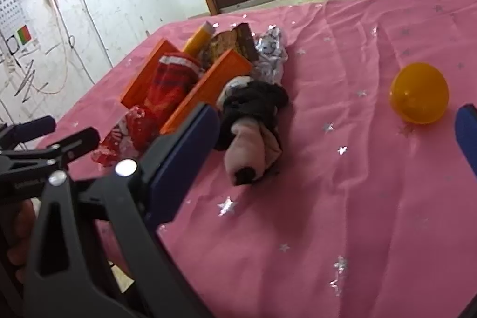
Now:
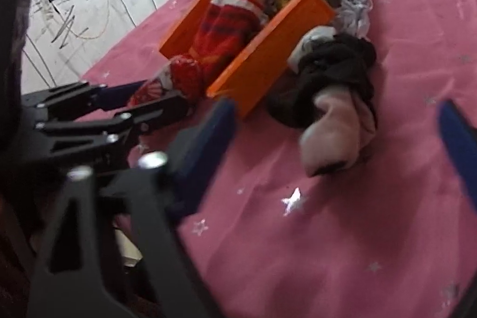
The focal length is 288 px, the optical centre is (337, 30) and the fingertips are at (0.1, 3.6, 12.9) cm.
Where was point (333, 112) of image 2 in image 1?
[241, 135]
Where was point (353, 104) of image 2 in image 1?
[259, 130]
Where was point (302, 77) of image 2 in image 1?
[224, 114]
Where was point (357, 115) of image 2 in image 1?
[261, 137]
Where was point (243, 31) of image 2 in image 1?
[185, 83]
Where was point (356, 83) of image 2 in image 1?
[259, 115]
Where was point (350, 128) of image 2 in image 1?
[254, 145]
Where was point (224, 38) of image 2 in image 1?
[170, 89]
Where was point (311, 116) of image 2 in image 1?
[230, 140]
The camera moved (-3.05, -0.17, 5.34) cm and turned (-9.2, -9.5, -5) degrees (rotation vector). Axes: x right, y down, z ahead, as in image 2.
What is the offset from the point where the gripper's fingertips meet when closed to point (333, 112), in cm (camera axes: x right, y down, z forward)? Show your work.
Same point in image 1: (241, 135)
Lens distortion: too large to triangulate
Estimated depth ≈ 11.2 cm
Right of the camera = (x − centre x) × depth / focal length = (333 − 337) × 11.2 / 288 = -0.2 cm
Down from the camera = (y − centre y) × depth / focal length = (112 − 30) × 11.2 / 288 = 3.2 cm
Offset = (right, down, depth) − fingertips = (-0.2, 3.2, 11.2) − (0.1, 3.6, 12.9) = (-0.3, -0.4, -1.7) cm
Would the fingertips close on that exact spot? yes
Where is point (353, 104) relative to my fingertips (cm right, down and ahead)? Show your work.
Same point in image 1: (259, 130)
Lens distortion: too large to triangulate
Estimated depth ≈ 12.1 cm
Right of the camera = (x − centre x) × depth / focal length = (353 − 337) × 12.1 / 288 = 0.7 cm
Down from the camera = (y − centre y) × depth / focal length = (104 − 30) × 12.1 / 288 = 3.1 cm
Offset = (right, down, depth) − fingertips = (0.7, 3.1, 12.1) − (0.1, 3.6, 12.9) = (0.6, -0.5, -0.8) cm
Would the fingertips close on that exact spot? yes
